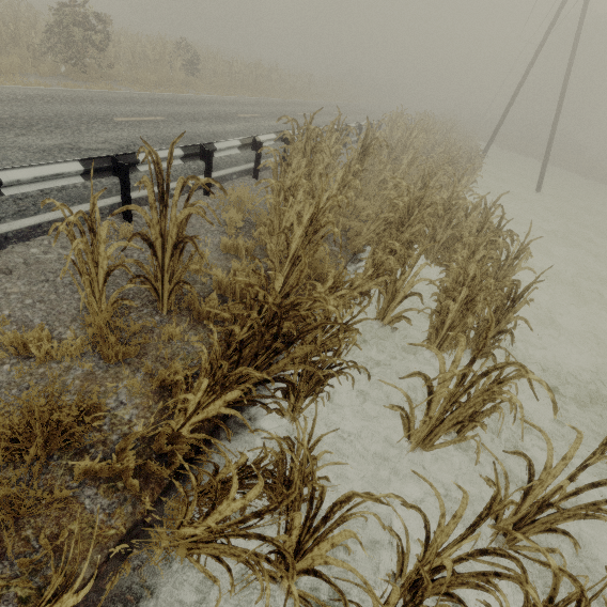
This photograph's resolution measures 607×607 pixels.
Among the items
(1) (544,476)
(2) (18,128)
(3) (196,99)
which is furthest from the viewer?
(3) (196,99)

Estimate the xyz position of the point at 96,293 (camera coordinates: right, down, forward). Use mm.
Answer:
(-1961, -96, 3320)

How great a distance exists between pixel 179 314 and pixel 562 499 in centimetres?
408

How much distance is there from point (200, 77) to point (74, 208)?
69.9 ft

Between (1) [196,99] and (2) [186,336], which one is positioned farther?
(1) [196,99]

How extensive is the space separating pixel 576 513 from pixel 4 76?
16706 millimetres

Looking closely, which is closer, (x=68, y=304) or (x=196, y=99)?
(x=68, y=304)

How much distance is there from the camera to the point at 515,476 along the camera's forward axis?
13.1 feet

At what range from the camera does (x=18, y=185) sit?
4.25 m

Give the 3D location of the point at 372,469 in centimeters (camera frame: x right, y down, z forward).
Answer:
(74, 177, 363)

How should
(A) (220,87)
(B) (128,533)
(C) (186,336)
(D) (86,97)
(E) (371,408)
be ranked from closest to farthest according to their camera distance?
(B) (128,533), (C) (186,336), (E) (371,408), (D) (86,97), (A) (220,87)

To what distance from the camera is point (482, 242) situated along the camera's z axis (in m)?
5.64

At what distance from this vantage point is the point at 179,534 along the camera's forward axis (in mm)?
2452

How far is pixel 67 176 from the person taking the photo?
15.5 ft

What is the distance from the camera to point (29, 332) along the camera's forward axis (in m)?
3.17

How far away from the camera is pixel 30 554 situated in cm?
219

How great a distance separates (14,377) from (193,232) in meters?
3.43

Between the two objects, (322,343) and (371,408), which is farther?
(371,408)

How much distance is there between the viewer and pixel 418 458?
3710 mm

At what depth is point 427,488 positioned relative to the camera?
3.59 m

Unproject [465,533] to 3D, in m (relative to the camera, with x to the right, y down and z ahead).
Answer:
(0.98, 1.39, 2.04)
